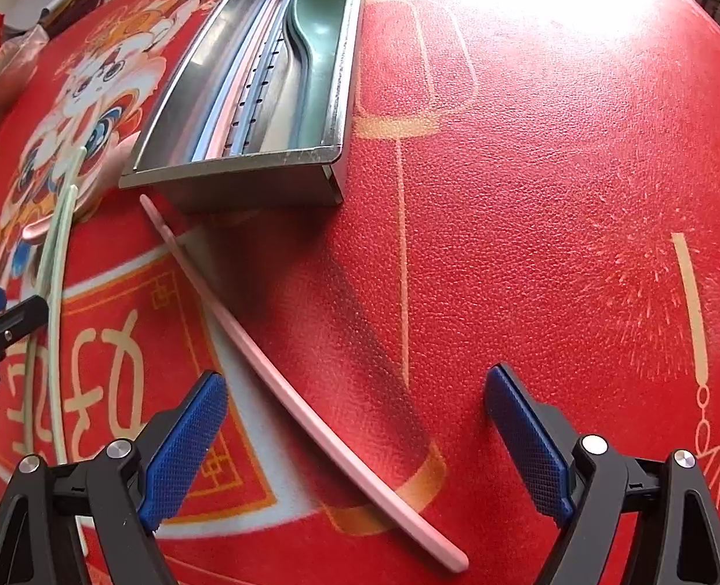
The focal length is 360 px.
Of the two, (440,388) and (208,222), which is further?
(208,222)

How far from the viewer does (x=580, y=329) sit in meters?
0.117

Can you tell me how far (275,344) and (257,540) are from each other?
8.1 centimetres

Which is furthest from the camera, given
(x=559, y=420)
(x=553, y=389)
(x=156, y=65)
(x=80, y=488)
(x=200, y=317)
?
(x=156, y=65)

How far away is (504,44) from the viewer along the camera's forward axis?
0.164 m

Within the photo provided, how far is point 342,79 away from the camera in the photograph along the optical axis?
116 mm

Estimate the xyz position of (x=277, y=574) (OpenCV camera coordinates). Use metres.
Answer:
(-0.031, 0.112, 0.106)

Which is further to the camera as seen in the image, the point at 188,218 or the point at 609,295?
the point at 188,218

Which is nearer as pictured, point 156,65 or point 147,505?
point 147,505

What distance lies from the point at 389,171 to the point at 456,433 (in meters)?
0.108

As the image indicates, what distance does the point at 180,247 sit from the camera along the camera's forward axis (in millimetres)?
151

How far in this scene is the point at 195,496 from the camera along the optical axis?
0.392ft

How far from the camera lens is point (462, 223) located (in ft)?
0.446

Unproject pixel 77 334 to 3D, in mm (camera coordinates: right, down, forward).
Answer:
(-154, 25, 151)

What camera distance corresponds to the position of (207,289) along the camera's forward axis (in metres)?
0.142

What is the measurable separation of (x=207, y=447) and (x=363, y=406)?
2.17 inches

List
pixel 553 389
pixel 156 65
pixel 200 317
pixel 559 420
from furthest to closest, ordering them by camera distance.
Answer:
pixel 156 65 → pixel 200 317 → pixel 553 389 → pixel 559 420

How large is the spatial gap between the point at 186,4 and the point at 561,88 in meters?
0.361

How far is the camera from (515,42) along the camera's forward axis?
164mm

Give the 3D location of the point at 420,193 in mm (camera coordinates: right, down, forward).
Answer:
(25, -41, 142)

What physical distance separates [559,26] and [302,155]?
0.215 metres

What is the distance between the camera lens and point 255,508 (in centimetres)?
11.6

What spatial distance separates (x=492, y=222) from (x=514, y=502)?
0.350 ft
